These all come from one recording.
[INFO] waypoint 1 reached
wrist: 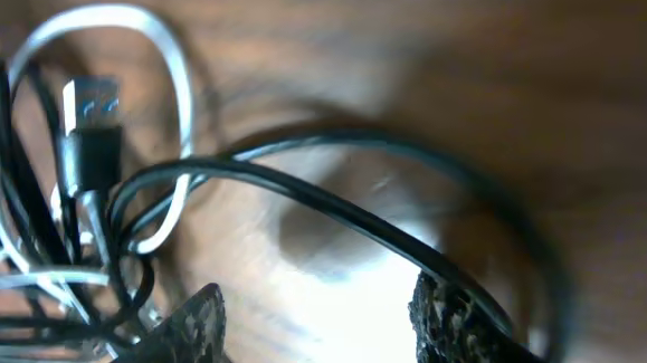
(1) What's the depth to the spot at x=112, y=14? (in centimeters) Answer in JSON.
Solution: {"result_cm": 10.6}
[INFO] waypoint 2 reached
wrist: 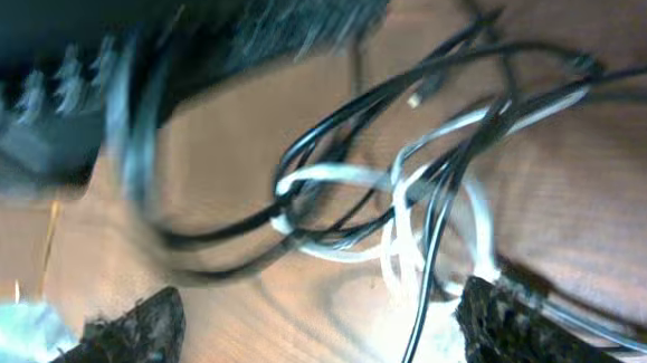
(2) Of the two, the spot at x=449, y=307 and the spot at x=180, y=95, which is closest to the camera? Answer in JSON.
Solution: {"result": "spot at x=180, y=95"}
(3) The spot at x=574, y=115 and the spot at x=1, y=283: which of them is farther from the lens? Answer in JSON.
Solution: {"result": "spot at x=1, y=283"}
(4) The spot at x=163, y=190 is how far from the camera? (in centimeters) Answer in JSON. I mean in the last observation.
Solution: {"result_cm": 49.3}
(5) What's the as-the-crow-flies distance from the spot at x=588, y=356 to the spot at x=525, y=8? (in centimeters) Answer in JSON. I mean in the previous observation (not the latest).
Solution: {"result_cm": 7.6}
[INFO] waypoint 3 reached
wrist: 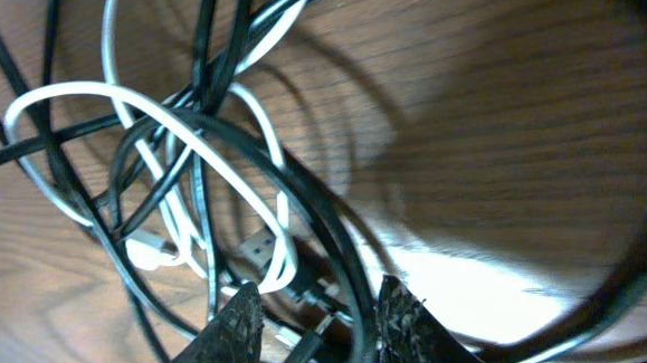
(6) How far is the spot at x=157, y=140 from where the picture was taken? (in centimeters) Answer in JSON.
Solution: {"result_cm": 14.0}
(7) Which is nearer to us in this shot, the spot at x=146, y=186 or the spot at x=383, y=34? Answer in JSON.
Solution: {"result": "spot at x=383, y=34"}
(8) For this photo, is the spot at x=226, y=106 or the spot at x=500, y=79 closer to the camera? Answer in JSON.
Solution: {"result": "spot at x=500, y=79"}
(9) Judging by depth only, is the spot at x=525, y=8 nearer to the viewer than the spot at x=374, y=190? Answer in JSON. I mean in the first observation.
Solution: {"result": true}
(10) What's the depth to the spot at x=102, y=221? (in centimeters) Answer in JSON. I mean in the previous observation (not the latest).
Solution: {"result_cm": 62.7}
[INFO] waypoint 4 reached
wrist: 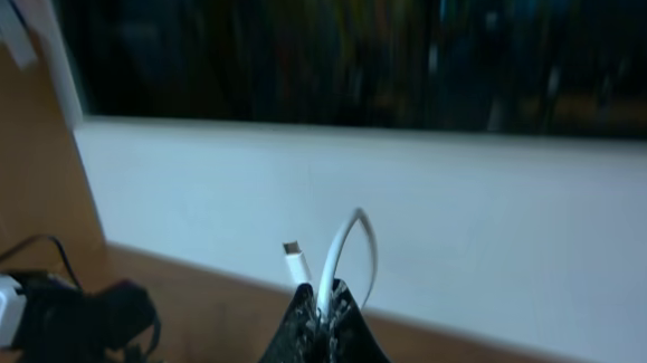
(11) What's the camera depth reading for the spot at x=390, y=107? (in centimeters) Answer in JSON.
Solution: {"result_cm": 92.0}
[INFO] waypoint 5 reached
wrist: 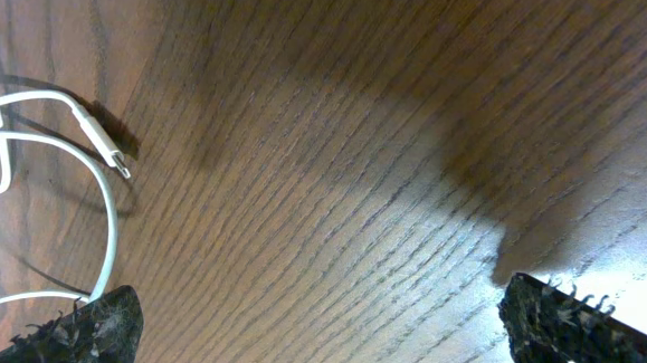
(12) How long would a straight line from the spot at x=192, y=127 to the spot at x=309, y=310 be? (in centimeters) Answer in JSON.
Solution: {"result_cm": 7.6}
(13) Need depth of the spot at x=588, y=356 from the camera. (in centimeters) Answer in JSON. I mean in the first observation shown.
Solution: {"result_cm": 8.3}
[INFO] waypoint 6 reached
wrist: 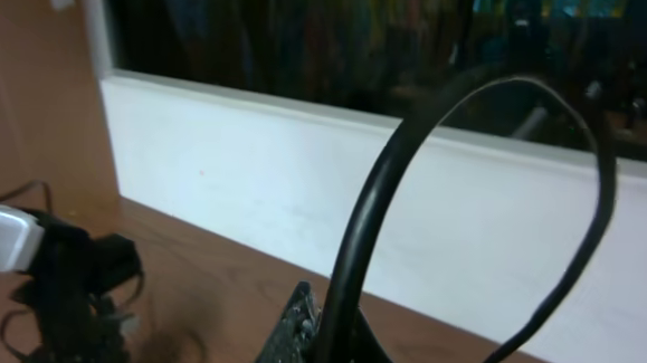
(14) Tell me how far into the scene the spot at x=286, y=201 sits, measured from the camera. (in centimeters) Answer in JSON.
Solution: {"result_cm": 82.4}
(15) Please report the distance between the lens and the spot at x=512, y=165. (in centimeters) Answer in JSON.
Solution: {"result_cm": 59.2}
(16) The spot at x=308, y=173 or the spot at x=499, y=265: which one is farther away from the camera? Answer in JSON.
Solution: {"result": "spot at x=308, y=173"}
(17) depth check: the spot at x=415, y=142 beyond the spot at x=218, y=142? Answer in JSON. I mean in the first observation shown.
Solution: {"result": false}
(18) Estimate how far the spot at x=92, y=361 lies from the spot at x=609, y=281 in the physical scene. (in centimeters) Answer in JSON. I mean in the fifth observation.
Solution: {"result_cm": 12.3}
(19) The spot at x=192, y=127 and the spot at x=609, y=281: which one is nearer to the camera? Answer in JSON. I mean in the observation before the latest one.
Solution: {"result": "spot at x=609, y=281"}
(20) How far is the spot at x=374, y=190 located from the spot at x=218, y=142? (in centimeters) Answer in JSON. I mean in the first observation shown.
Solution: {"result_cm": 4.8}
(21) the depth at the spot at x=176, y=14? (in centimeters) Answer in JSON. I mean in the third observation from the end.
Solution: {"result_cm": 90.8}
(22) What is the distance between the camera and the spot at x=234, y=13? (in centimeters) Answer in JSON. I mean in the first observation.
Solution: {"result_cm": 9.0}
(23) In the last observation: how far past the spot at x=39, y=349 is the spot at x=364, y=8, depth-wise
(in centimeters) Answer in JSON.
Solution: {"result_cm": 27.2}
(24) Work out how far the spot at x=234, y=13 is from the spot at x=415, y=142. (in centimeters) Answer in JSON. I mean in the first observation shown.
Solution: {"result_cm": 5.5}
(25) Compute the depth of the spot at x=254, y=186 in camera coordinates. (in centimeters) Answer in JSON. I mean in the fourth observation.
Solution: {"result_cm": 78.5}
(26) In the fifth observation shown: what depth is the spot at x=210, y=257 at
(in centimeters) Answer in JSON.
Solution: {"result_cm": 13.7}
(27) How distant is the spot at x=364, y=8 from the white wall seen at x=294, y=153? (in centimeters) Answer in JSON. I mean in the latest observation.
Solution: {"result_cm": 31.5}
